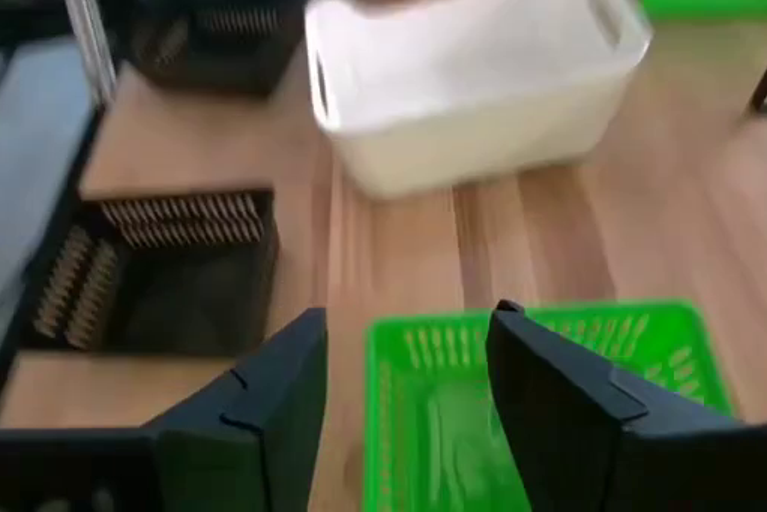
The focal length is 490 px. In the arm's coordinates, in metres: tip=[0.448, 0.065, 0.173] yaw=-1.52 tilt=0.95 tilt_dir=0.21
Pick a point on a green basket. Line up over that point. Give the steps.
Green basket: pixel (440, 466)
Spot straight below the gripper: (456, 457)
Error right in the picture ≈ -0.009 m
Error up in the picture ≈ -0.004 m
Picture right, in the arm's axes = (cos(yaw), sin(yaw)) = (cos(-1.52), sin(-1.52)) = (0.051, -0.999)
Picture up, in the arm's axes = (-sin(yaw), cos(yaw)) = (0.999, 0.051)
Move = error right × picture right + error up × picture up = -0.009 × (0.051, -0.999) + (-0.004) × (0.999, 0.051) = (-0.004, 0.009) m
Target = tip + move = (0.448, 0.065) + (-0.004, 0.009) = (0.444, 0.074) m
Length of the move = √((-0.004)² + 0.009²) = 0.010 m
Lined up before the move (within 0.02 m)? 0.010 < 0.02, so yes
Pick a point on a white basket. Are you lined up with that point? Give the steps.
White basket: pixel (470, 78)
Spot straight below the gripper: (456, 457)
Error right in the picture ≈ 0.040 m
Error up in the picture ≈ 0.285 m
Picture right, in the arm's axes = (cos(yaw), sin(yaw)) = (cos(-1.52), sin(-1.52)) = (0.051, -0.999)
Picture up, in the arm's axes = (-sin(yaw), cos(yaw)) = (0.999, 0.051)
Move = error right × picture right + error up × picture up = 0.040 × (0.051, -0.999) + 0.285 × (0.999, 0.051) = (0.287, -0.025) m
Target = tip + move = (0.448, 0.065) + (0.287, -0.025) = (0.735, 0.040) m
Length of the move = √(0.287² + (-0.025)²) = 0.288 m
Lined up (within 0.02 m)? 0.288 ≥ 0.02, so no
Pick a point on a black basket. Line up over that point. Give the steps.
Black basket: pixel (150, 286)
Spot straight below the gripper: (456, 457)
Error right in the picture ≈ -0.207 m
Error up in the picture ≈ 0.121 m
Picture right, in the arm's axes = (cos(yaw), sin(yaw)) = (cos(-1.52), sin(-1.52)) = (0.051, -0.999)
Picture up, in the arm's axes = (-sin(yaw), cos(yaw)) = (0.999, 0.051)
Move = error right × picture right + error up × picture up = -0.207 × (0.051, -0.999) + 0.121 × (0.999, 0.051) = (0.110, 0.213) m
Target = tip + move = (0.448, 0.065) + (0.110, 0.213) = (0.558, 0.278) m
Length of the move = √(0.110² + 0.213²) = 0.240 m
Lined up before the move (within 0.02 m)? 0.240 ≥ 0.02, so no
